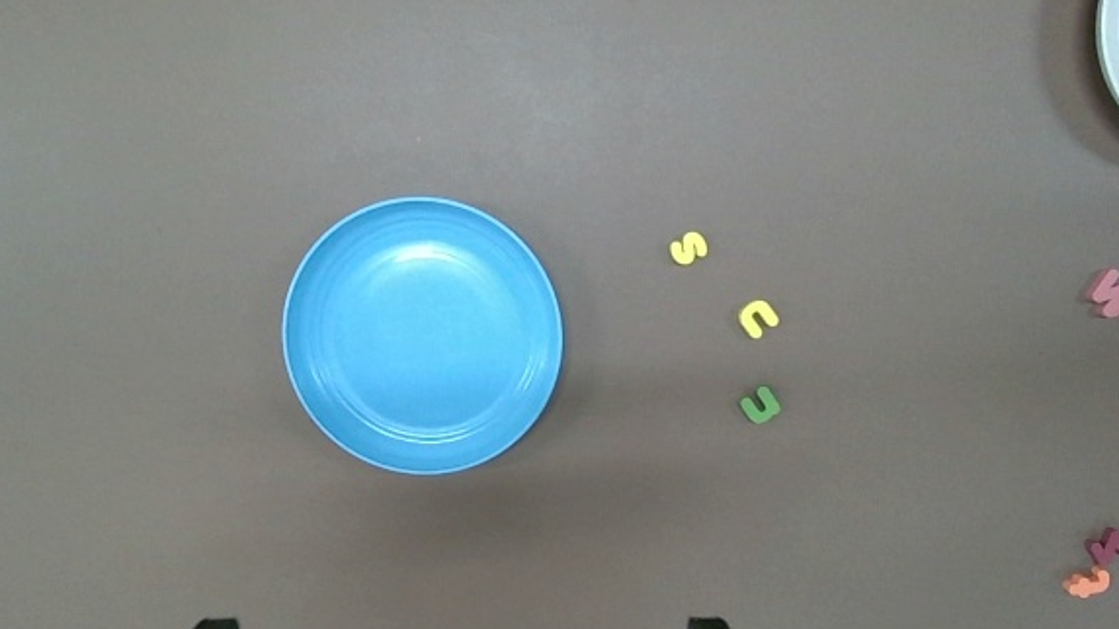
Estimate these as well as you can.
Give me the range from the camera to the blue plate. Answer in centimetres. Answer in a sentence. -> The blue plate lies at roughly 55.2 cm from the camera.
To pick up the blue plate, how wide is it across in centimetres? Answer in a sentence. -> For the blue plate, the width is 19.7 cm.
